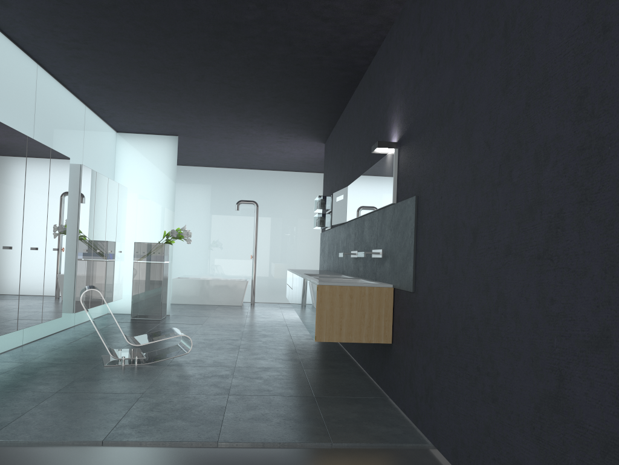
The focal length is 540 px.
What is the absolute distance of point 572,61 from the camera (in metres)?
2.27

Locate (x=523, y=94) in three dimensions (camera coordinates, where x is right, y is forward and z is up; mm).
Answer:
(1078, 2703, 755)

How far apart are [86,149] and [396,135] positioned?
6.28 metres

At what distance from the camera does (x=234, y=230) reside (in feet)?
49.8

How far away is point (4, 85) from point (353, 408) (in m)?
5.44

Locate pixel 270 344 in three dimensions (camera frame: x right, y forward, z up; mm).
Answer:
(-584, 8029, -1496)

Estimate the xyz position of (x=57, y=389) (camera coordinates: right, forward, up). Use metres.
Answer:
(-2.34, 4.96, -1.34)

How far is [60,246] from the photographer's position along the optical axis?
726 centimetres

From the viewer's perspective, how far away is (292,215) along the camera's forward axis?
50.3 feet

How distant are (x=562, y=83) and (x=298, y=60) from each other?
4849mm

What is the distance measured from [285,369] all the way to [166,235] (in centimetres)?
504

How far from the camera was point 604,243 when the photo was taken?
2012 mm

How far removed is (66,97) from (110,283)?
11.0ft

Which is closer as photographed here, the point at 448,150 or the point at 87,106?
the point at 448,150

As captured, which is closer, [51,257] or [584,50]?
[584,50]

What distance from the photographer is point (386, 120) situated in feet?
18.8

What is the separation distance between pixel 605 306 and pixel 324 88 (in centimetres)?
638

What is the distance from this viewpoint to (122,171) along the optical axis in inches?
440

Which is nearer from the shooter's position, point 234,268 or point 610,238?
point 610,238

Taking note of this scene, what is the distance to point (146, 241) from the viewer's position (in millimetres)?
11197

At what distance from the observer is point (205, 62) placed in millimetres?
6959

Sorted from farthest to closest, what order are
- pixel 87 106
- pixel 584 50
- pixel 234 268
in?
pixel 234 268 → pixel 87 106 → pixel 584 50

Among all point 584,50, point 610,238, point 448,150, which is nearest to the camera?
point 610,238
